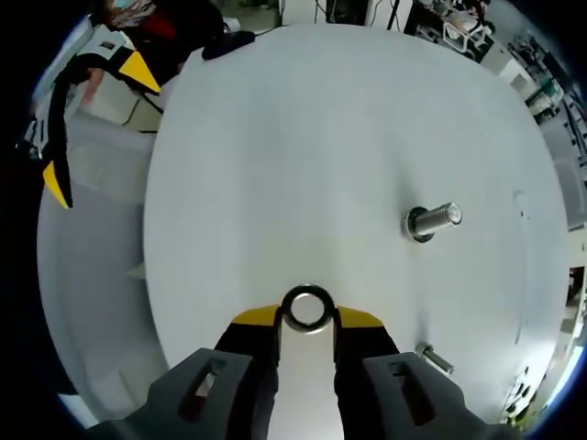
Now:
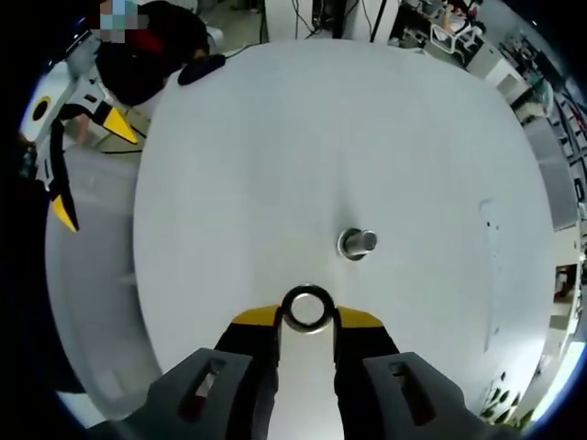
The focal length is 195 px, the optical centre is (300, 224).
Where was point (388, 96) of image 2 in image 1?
[425, 81]
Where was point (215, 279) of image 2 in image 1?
[247, 268]
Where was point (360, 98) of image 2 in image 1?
[401, 79]
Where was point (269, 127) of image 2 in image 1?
[311, 96]
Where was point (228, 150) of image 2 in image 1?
[264, 116]
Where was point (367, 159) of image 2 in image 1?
[418, 137]
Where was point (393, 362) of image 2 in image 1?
on the gripper
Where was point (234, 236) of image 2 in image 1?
[273, 212]
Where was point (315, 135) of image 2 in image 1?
[362, 107]
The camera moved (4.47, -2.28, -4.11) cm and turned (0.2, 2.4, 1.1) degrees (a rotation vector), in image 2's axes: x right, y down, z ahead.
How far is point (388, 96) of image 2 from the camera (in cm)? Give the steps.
In image 1: (425, 81)
Lens distortion: too large to triangulate
Depth ≈ 25.7 cm
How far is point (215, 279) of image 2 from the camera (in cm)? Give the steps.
In image 1: (247, 268)
Lens distortion: too large to triangulate
Depth ≈ 20.7 cm
